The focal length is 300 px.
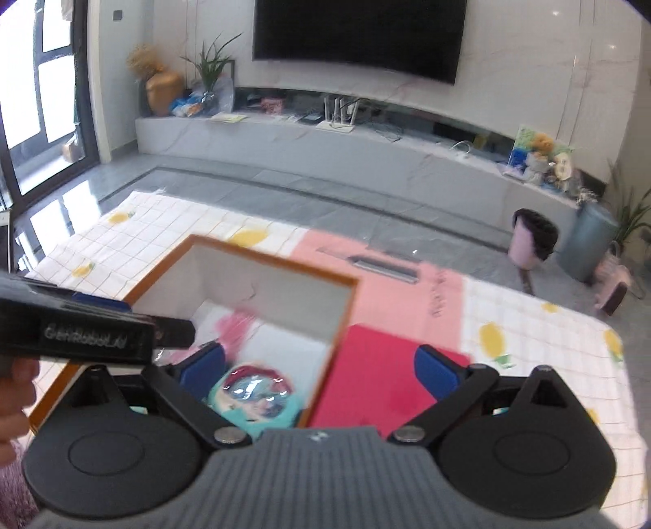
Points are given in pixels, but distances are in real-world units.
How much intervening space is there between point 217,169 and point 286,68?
2.514 ft

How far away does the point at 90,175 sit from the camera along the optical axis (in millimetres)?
1755

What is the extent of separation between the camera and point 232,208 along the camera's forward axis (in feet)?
4.57

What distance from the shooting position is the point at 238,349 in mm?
354

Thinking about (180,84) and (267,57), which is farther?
(180,84)

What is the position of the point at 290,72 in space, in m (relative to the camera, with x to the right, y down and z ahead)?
(-0.181, -1.231, 1.561)

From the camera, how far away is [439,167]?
1409 millimetres

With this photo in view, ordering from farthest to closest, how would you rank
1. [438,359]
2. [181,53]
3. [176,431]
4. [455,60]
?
[181,53] → [455,60] → [438,359] → [176,431]

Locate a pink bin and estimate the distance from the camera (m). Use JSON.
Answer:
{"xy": [529, 242], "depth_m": 1.115}

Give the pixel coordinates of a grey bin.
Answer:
[590,244]

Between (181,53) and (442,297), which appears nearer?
(442,297)

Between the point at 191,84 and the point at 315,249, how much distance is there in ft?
6.74

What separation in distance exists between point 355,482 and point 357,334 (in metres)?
0.21

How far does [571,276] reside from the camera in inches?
48.09

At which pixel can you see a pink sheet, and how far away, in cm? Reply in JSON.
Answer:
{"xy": [403, 293], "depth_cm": 44.5}

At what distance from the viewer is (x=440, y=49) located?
113.7 cm

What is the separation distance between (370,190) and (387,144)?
281 millimetres

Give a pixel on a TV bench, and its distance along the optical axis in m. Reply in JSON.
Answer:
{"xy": [326, 143], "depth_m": 1.542}

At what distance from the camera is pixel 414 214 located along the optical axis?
1475mm

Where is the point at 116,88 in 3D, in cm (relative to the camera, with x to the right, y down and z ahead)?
(-157.9, -144.3, 163.9)

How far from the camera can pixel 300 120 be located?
1.59m
